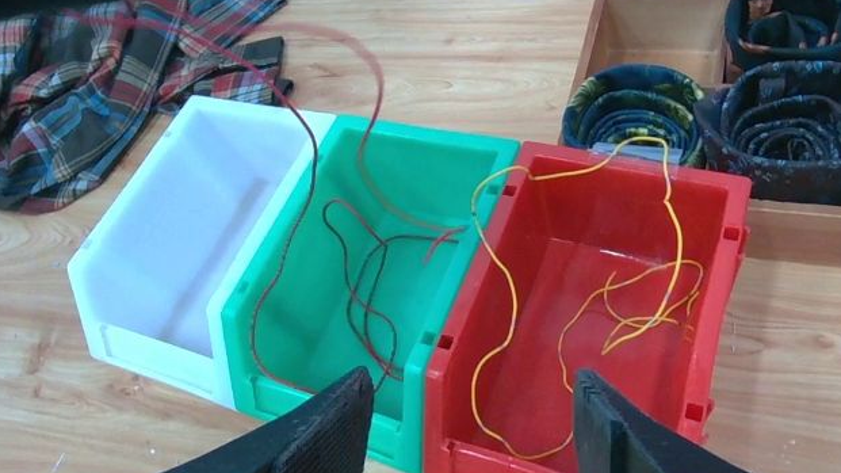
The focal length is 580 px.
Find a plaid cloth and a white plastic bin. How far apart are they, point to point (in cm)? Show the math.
Plaid cloth: at (49, 84), depth ≈ 50.5 cm
White plastic bin: at (157, 264), depth ≈ 39.0 cm
Gap in the image plane ≈ 23.4 cm
Depth gap = 50.5 − 39.0 = 11.5 cm
Distance = √(gap in the image plane² + depth gap²) = √(23.4² + 11.5²) = 26.1 cm
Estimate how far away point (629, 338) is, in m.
0.335
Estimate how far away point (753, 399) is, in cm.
30.9
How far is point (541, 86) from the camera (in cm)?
44.3
